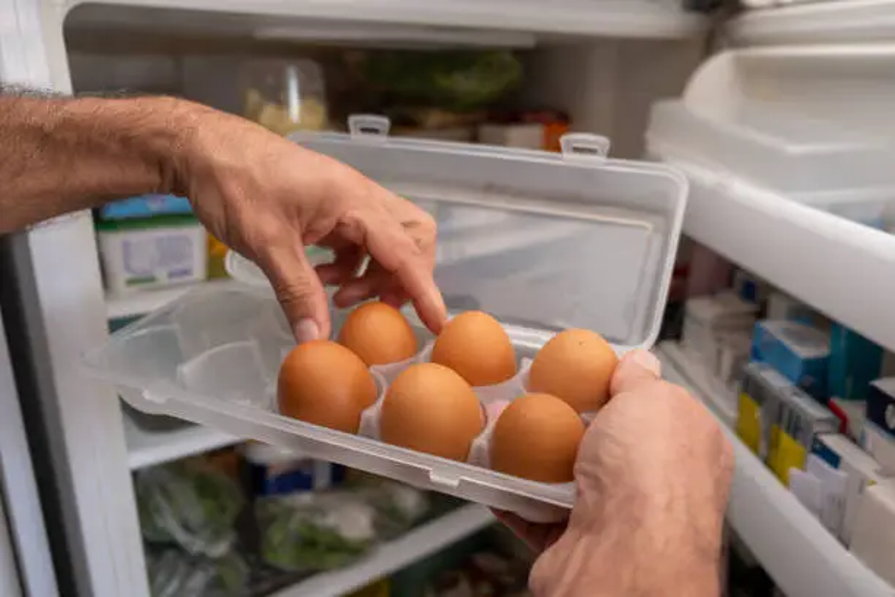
The z-distance from the camera to the brown egg near (432, 411) is 49.9 cm.
The z-distance from the camera to pixel (736, 228) is 58.7 cm.
The z-distance from the camera to the egg carton lid is 65.0 cm.
The z-distance from the camera to the plastic egg holder tray near (243, 376) is 59.3 cm.
The z-distance from the camera to pixel (544, 379) is 53.7 cm.
The z-distance from the camera to pixel (813, 495) is 54.3 cm.
The segment joining pixel (516, 496) and the egg carton lid near (530, 226) has a length of 21.8 cm.
